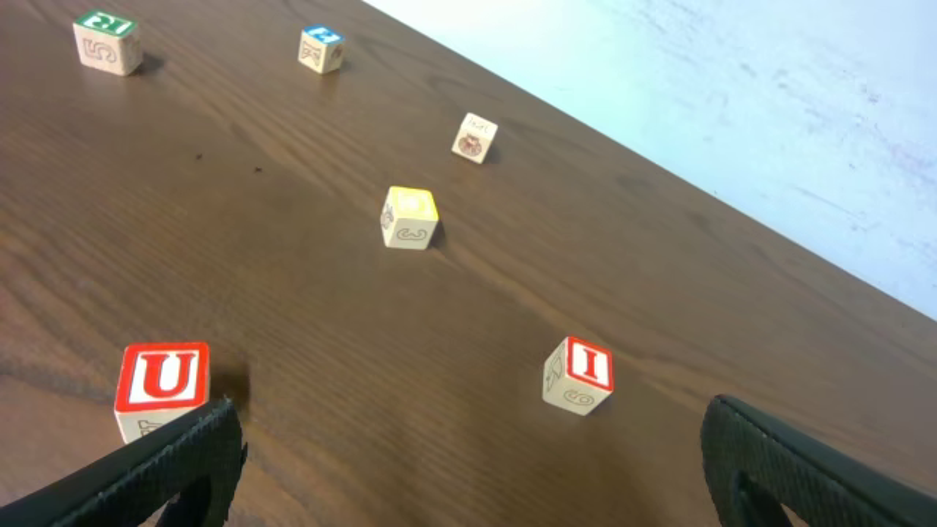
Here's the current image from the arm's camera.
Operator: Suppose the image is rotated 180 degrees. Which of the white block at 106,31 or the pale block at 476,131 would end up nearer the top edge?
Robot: the pale block
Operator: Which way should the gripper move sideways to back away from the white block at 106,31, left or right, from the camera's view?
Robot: right
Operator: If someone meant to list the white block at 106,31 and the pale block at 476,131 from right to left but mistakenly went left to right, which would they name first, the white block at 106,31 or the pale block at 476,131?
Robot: the white block
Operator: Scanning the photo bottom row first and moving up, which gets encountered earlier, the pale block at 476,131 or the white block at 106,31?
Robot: the pale block
